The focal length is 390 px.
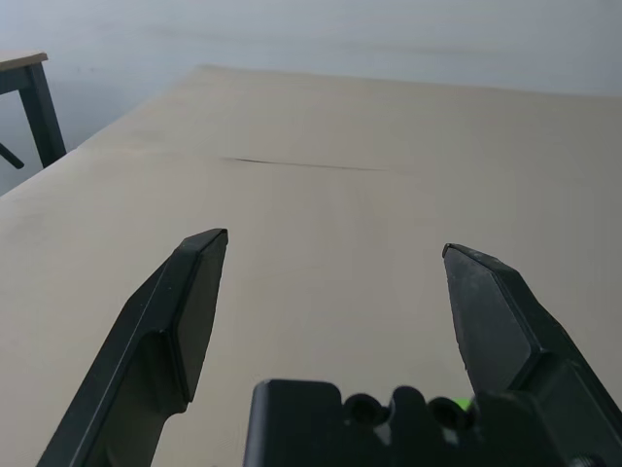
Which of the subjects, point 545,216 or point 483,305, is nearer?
point 483,305

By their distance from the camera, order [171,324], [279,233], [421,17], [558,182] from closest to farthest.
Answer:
[171,324]
[279,233]
[558,182]
[421,17]

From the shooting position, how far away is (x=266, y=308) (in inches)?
9.21

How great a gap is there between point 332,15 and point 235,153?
1.443 ft

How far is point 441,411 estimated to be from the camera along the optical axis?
62 mm

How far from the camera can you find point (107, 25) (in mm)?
846

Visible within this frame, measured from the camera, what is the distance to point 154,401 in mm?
78

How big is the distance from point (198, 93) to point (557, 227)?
0.60 meters

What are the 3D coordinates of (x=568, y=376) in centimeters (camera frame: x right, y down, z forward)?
(4.8, 2.6, 7.1)

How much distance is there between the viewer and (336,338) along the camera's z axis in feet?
0.70

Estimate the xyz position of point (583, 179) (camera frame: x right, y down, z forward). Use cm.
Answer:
(29.2, -6.1, 40.4)

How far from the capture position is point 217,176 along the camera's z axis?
16.00 inches

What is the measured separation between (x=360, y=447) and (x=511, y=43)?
0.84 m

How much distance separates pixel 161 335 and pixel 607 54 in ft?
2.98

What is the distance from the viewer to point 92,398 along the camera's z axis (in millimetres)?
62

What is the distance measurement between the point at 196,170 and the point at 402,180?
22.1 centimetres

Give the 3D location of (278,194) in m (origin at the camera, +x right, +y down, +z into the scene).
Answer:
(-0.030, -0.041, 0.371)

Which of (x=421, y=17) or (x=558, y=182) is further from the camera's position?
(x=421, y=17)

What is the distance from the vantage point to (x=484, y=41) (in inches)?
27.82

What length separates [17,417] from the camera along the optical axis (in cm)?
17.0

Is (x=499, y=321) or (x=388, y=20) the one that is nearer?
(x=499, y=321)

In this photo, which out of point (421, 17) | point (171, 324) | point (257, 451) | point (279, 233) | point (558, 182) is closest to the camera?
point (257, 451)

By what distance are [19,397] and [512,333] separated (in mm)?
211
